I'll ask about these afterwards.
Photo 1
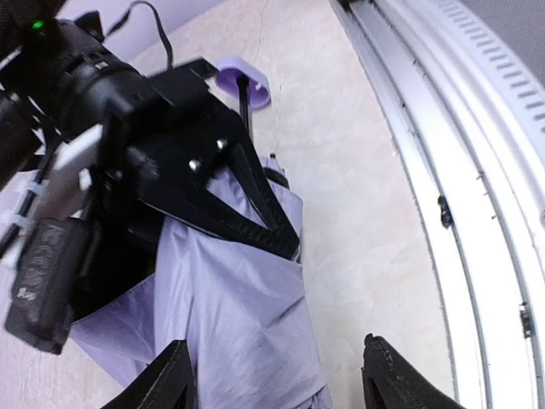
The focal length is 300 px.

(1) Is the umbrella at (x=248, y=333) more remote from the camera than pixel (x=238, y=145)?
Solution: no
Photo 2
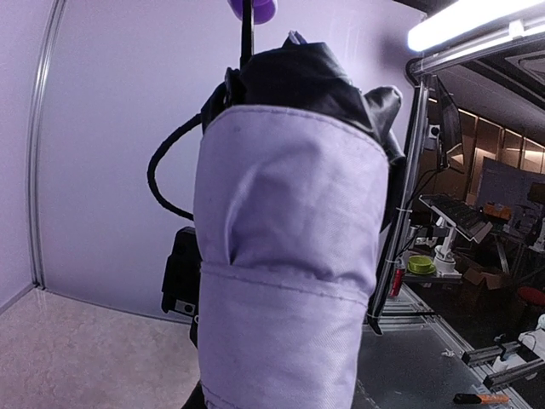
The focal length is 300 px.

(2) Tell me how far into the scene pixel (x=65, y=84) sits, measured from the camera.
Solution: roughly 63.0cm
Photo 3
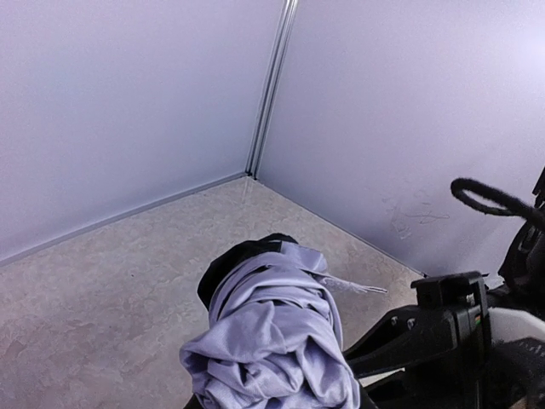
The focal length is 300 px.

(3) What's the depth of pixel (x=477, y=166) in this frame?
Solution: roughly 62.3cm
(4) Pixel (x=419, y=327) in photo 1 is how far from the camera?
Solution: roughly 13.2cm
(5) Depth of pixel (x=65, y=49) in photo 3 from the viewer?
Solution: roughly 38.9cm
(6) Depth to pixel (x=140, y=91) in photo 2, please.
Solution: roughly 65.8cm
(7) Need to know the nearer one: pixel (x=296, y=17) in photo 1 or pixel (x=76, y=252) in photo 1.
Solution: pixel (x=76, y=252) in photo 1
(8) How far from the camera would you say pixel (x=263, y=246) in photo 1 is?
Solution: roughly 13.1cm
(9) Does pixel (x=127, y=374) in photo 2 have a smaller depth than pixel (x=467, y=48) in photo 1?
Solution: no
